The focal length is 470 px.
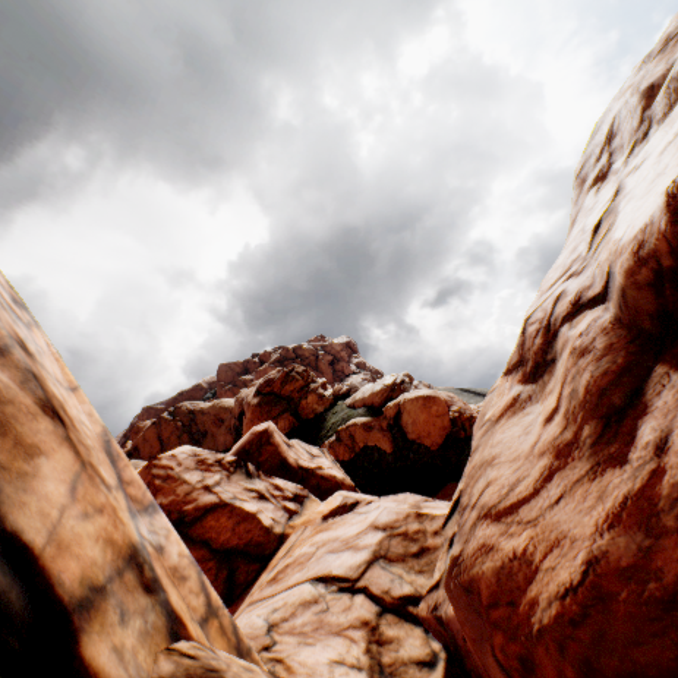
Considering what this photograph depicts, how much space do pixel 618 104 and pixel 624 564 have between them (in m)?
12.7

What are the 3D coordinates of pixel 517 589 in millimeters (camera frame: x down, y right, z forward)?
(2881, 2064, 5774)

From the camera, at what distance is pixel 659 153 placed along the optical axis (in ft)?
25.8

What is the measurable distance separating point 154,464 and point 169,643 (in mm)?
15527

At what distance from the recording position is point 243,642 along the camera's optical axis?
25.8 ft

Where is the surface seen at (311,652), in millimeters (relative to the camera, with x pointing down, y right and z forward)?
(5601, -522, 8927)

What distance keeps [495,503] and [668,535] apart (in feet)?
8.68

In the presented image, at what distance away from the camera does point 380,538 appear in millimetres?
12066

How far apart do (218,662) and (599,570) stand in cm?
429

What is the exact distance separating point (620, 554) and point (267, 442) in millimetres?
20355

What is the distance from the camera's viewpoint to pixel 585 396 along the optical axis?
6.36 metres

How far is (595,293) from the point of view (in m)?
7.58

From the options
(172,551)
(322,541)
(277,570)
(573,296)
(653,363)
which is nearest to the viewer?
(653,363)

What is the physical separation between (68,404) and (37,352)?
0.90 meters

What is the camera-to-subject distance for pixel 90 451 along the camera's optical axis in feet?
21.4

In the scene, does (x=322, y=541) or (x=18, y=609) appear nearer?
(x=18, y=609)

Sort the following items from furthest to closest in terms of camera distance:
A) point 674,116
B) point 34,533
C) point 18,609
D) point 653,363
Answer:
point 674,116, point 653,363, point 34,533, point 18,609

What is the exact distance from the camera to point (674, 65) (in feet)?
31.7

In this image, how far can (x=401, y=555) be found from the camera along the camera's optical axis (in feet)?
38.1

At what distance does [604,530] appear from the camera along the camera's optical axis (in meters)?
5.13

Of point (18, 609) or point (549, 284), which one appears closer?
point (18, 609)

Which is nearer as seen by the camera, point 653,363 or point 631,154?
point 653,363

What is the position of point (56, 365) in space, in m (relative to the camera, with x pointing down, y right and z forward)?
(0.41, -4.62, 7.57)
